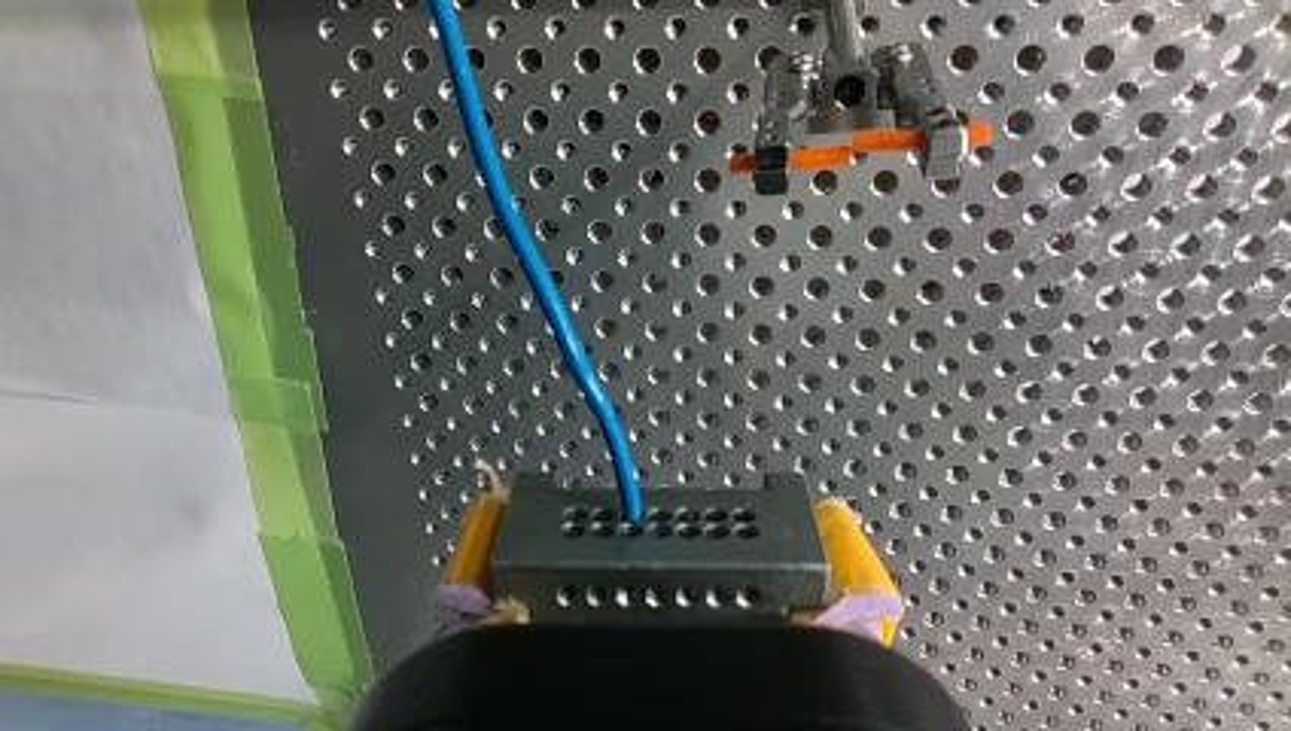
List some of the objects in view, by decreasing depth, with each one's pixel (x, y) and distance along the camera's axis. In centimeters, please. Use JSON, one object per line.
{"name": "green tape", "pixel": [13, 677], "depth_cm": 56.3}
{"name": "white paper sheet", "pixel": [129, 540], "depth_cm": 47.3}
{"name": "green tape", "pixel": [202, 53], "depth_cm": 32.7}

